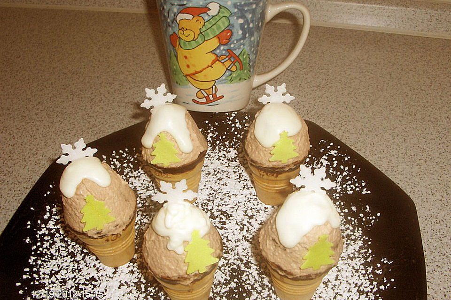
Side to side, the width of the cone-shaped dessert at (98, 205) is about 49 millimetres.
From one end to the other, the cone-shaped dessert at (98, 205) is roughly 87 millimetres.
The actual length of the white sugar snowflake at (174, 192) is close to 28 millimetres.
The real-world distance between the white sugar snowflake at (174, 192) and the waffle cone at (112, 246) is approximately 65 millimetres.
